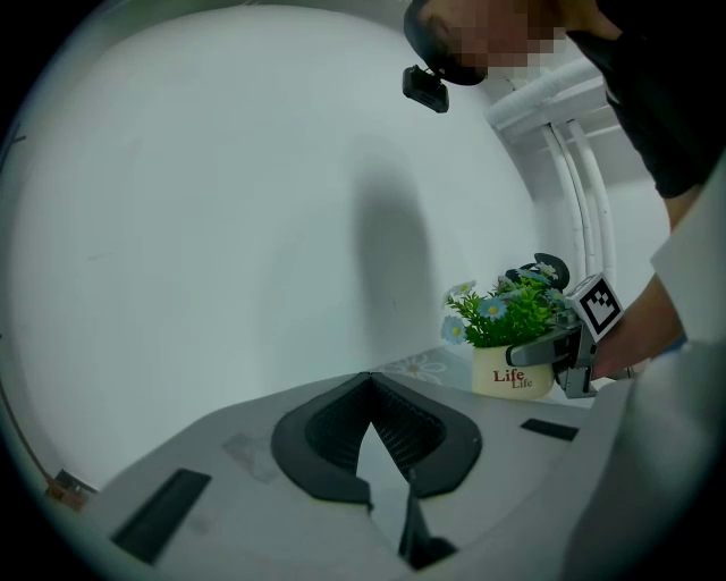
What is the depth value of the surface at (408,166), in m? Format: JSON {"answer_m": 0.389}
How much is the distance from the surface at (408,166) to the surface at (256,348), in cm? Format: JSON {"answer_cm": 55.0}
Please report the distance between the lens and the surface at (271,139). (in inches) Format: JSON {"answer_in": 10.3}
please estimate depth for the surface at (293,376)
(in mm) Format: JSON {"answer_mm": 305}
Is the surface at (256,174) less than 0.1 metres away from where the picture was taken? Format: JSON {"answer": false}
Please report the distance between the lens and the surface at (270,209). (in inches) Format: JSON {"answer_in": 10.9}
